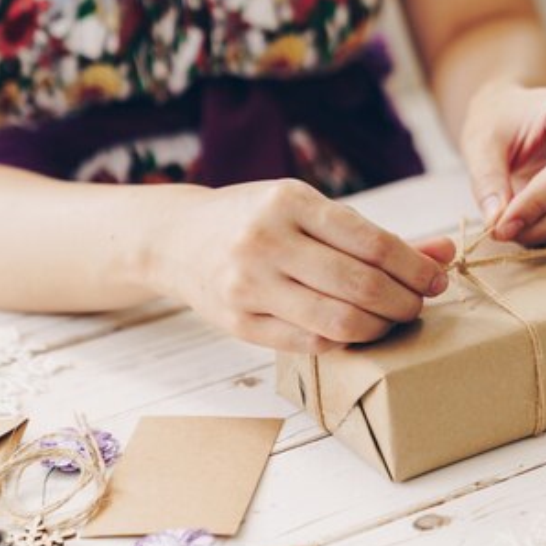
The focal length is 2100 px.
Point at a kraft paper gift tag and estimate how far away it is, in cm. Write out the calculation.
Pixel: (185, 475)
Edges: (85, 528), (281, 425)
Size in pixels = √((281 - 85)² + (528 - 425)²) = 221 px
True size ≈ 10.0 cm
Depth = focal length × true size / size in pixels = 2100 × 10.0 / 221 = 95.0 cm
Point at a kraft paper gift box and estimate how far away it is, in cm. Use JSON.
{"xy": [491, 363], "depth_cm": 95.3}
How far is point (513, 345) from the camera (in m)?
0.96
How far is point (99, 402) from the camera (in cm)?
102.7
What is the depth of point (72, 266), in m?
1.09
